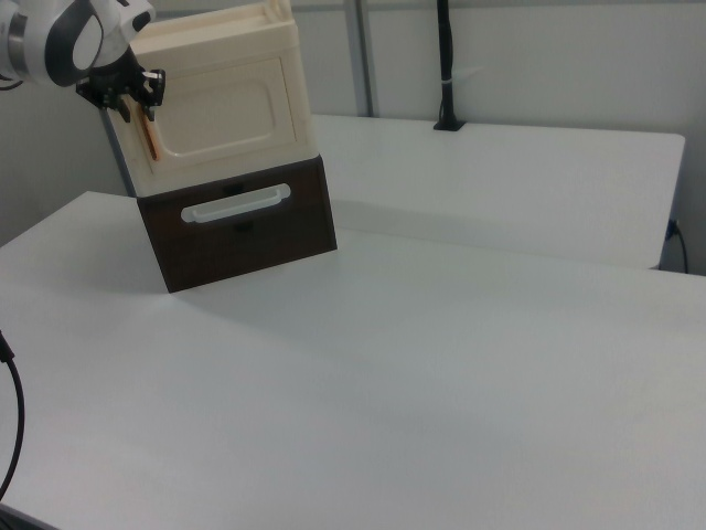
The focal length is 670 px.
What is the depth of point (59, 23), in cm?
79.0
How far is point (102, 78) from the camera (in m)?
0.971
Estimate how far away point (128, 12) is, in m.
0.930
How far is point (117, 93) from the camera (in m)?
1.044
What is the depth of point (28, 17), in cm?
78.4
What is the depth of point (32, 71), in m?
0.803
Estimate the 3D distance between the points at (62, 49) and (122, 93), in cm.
25.2
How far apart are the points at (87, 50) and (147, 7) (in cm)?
15.6
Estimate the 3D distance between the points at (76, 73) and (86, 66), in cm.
1.8
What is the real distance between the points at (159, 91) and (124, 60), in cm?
9.1
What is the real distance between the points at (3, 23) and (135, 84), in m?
0.254
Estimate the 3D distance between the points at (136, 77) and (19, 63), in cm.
23.1
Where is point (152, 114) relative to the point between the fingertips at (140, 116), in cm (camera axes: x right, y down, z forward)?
2.5, 0.0, -1.5
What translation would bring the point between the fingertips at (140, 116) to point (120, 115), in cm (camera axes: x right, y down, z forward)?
-2.7, 0.2, -1.9
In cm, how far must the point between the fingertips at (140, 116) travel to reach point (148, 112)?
3.5
